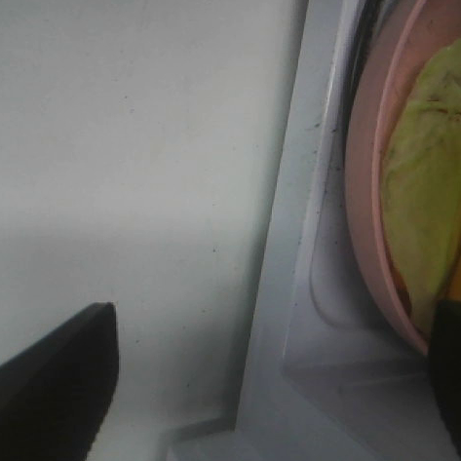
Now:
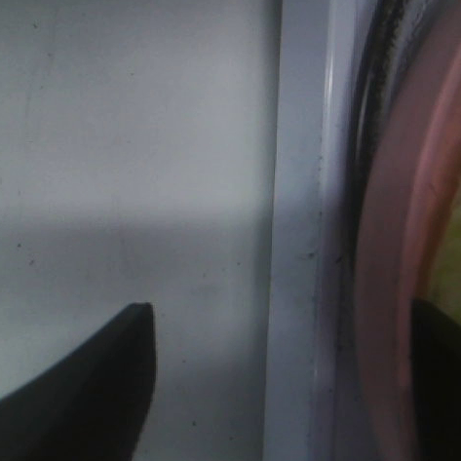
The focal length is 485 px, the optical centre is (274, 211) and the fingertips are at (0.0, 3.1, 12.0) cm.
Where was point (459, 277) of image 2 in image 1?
[407, 143]
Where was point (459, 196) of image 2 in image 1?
[412, 94]
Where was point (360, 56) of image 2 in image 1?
out of view
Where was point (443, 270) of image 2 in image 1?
[398, 138]
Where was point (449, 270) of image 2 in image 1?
[402, 138]
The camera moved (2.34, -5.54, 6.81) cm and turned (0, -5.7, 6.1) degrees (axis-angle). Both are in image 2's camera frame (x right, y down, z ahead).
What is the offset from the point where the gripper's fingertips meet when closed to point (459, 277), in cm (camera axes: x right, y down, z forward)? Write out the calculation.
Same point in image 1: (407, 143)
Lens distortion: small
Corrected for the turn = (407, 143) rotated by (0, 5.7, -6.1) degrees = (452, 124)
Disparity in y = 124 - 277 = -153 px
Pixels from centre = 124 - 211 = -87 px
Depth = (focal length · move down - pixels from centre · move ahead) / disparity = (485 · (-5.54) - (-87) · 6.81) / (-153) = (-2686.9 - (-592.47)) / (-153) = -2094.43 / (-153) = 13.7 cm
Right of the camera = (x - centre x) · depth / focal length = (459 - 274) · 13.7 / 485 = 5.2 cm
Down from the camera = (y - centre y) · depth / focal length = (277 - 211) · 13.7 / 485 = 1.9 cm
From the fingertips = (right, down, depth) - fingertips = (5.2, 1.9, 13.7) - (0.0, 3.1, 12.0) = (5.2, -1.2, 1.7) cm
Between the fingers? no
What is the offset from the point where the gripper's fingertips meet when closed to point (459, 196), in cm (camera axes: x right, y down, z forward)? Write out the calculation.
Same point in image 1: (412, 94)
Lens distortion: small
Corrected for the turn = (412, 94) rotated by (0, 5.7, -6.1) degrees = (452, 73)
Disparity in y = 73 - 196 = -123 px
Pixels from centre = 73 - 211 = -138 px
Depth = (focal length · move down - pixels from centre · move ahead) / disparity = (485 · (-5.54) - (-138) · 6.81) / (-123) = (-2686.9 - (-939.78)) / (-123) = -1747.12 / (-123) = 14.2 cm
Right of the camera = (x - centre x) · depth / focal length = (459 - 274) · 14.2 / 485 = 5.4 cm
Down from the camera = (y - centre y) · depth / focal length = (196 - 211) · 14.2 / 485 = -0.4 cm
From the fingertips = (right, down, depth) - fingertips = (5.4, -0.4, 14.2) - (0.0, 3.1, 12.0) = (5.4, -3.5, 2.2) cm
Between the fingers? no
